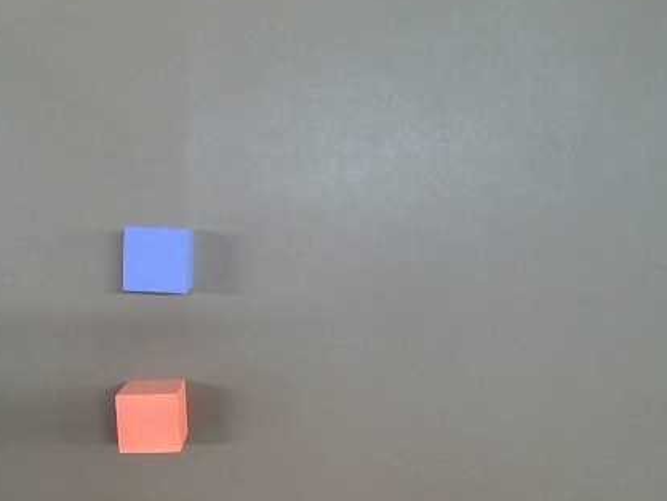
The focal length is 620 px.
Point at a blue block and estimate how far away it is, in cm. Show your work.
Pixel: (157, 253)
Edges: (123, 260), (192, 260)
Size in pixels = 192 - 123 = 69 px
True size: about 6.5 cm
Distance from the camera = focal length * true size / size in pixels = 620 * 6.5 / 69 = 58.4 cm
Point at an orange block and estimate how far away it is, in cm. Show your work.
Pixel: (151, 405)
Edges: (117, 416), (186, 416)
Size in pixels = 186 - 117 = 69 px
True size: about 6.8 cm
Distance from the camera = focal length * true size / size in pixels = 620 * 6.8 / 69 = 61.1 cm
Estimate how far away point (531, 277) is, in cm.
63.4
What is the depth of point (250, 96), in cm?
60.8
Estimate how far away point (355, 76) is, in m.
0.602
